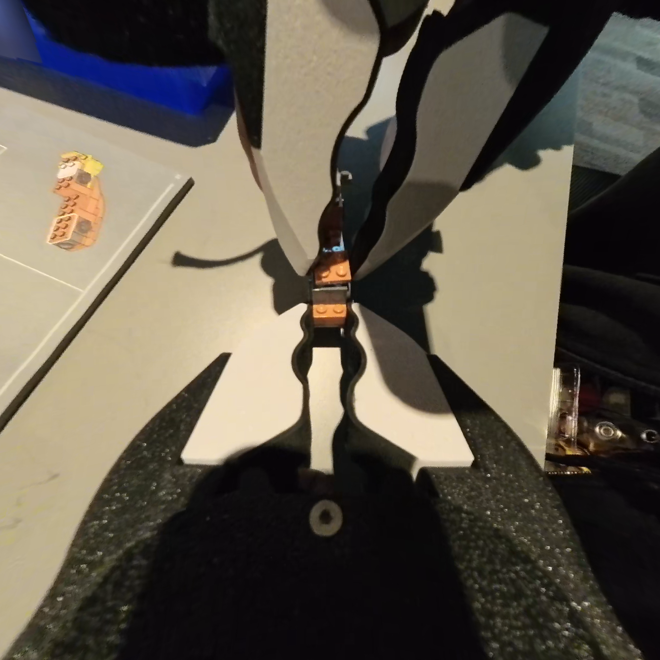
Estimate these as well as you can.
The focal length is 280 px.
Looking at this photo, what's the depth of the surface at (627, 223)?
roughly 176 mm
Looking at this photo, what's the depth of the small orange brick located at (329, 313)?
roughly 129 mm
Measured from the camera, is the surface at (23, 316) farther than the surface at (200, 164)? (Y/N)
N
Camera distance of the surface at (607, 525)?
roughly 127 mm
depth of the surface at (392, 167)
roughly 99 mm
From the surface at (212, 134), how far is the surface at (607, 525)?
roughly 315 mm
